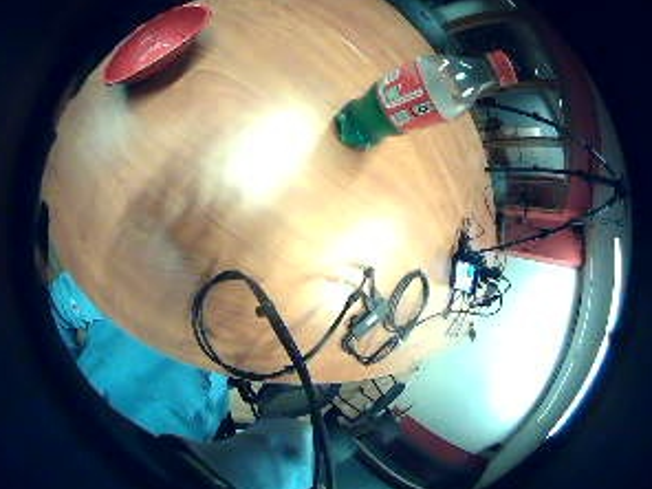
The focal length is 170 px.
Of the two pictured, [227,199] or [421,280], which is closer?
[227,199]

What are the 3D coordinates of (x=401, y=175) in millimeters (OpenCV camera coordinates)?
(149, -135, 290)

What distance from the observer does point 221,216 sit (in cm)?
16.1

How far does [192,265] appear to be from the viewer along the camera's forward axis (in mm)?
154

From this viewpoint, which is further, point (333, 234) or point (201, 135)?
point (333, 234)

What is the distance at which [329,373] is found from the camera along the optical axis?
0.295 m

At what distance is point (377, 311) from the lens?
0.297 m

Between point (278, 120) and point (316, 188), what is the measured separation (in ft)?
0.332

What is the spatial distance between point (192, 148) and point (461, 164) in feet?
2.396

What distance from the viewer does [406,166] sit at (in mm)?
293

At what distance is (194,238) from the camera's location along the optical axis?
0.495 feet

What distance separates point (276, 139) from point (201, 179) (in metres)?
0.098

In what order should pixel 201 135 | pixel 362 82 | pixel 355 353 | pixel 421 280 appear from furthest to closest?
pixel 421 280 > pixel 355 353 > pixel 362 82 > pixel 201 135

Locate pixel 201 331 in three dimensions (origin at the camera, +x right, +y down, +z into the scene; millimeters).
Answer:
(-152, 110, 161)

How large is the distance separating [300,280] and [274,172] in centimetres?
14.4

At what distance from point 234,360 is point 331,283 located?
0.629ft

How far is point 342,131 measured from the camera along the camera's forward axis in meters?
0.195

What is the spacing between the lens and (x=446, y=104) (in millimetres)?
87

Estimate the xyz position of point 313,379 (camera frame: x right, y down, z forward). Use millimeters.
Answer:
(-25, 273, 278)

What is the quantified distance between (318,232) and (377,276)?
0.153 m

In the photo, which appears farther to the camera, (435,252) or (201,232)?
(435,252)

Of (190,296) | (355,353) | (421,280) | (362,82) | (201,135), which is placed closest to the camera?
(201,135)

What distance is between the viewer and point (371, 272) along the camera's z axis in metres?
0.261
